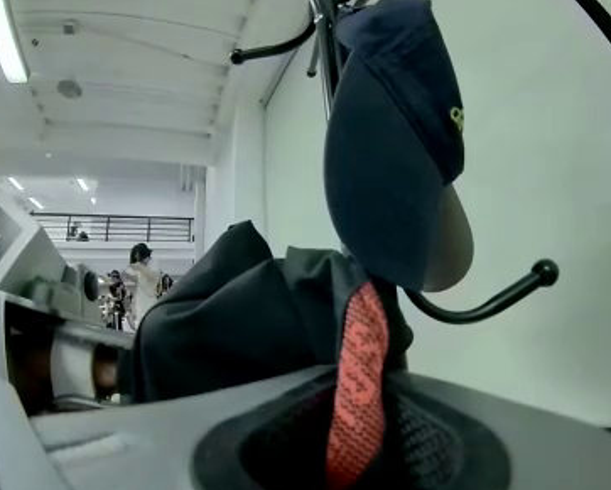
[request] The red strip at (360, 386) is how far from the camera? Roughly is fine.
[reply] 84 millimetres
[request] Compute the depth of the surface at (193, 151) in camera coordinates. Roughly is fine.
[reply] 2773 millimetres
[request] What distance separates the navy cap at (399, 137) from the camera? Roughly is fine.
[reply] 120 millimetres
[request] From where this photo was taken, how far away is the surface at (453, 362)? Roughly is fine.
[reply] 472 millimetres
